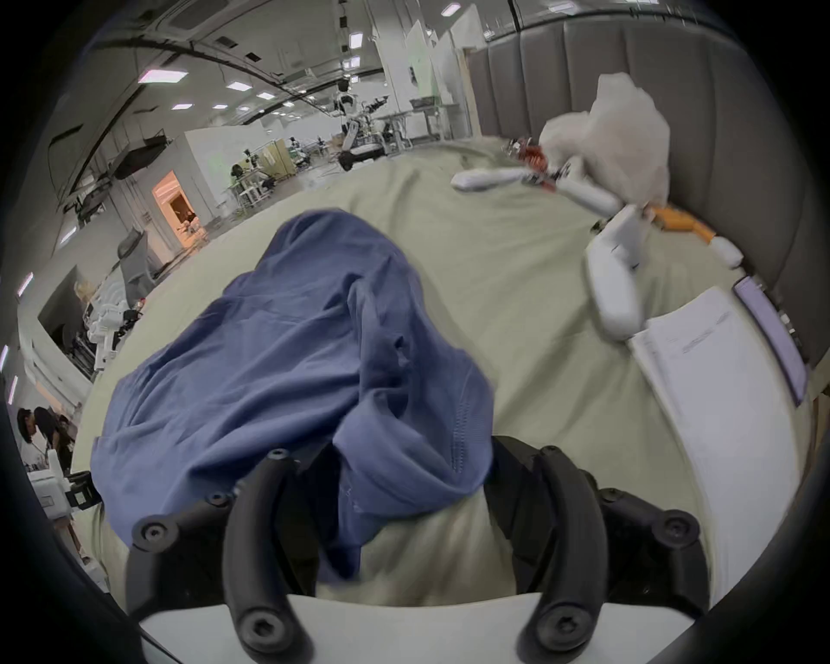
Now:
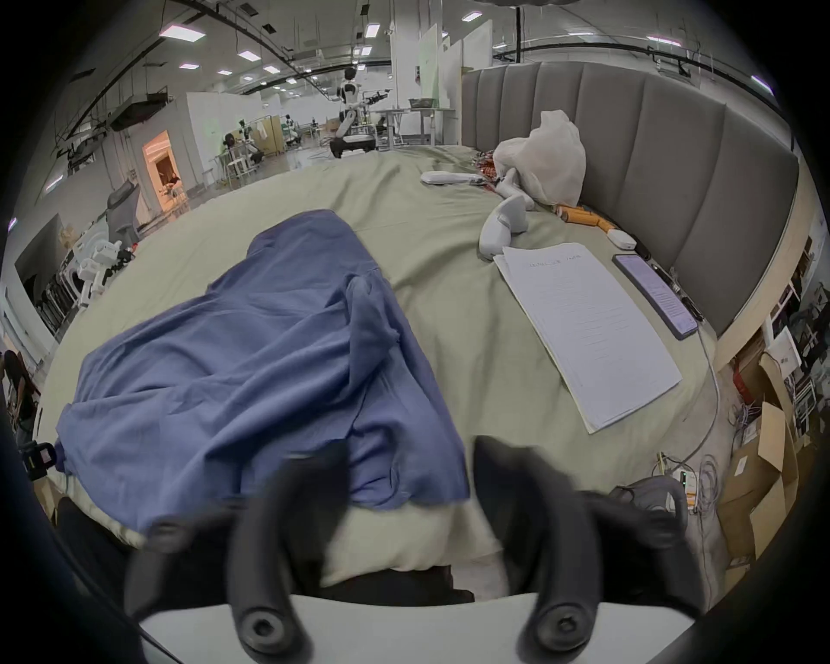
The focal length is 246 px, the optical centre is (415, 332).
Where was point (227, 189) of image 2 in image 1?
[243, 218]
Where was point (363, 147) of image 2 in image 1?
[372, 156]
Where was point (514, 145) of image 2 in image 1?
[570, 124]
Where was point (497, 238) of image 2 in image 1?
[627, 297]
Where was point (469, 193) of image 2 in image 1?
[529, 198]
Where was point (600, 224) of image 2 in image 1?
[696, 229]
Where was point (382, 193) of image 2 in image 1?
[402, 212]
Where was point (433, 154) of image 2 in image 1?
[456, 150]
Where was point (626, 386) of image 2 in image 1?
out of view
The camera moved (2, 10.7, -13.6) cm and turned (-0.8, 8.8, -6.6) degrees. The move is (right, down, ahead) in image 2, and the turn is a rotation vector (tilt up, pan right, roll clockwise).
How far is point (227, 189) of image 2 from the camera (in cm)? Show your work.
Same point in image 1: (243, 218)
Lens distortion: too large to triangulate
Depth by eye ≈ 327.2 cm
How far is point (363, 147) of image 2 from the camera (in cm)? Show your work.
Same point in image 1: (372, 156)
Lens distortion: too large to triangulate
Depth by eye ≈ 296.7 cm
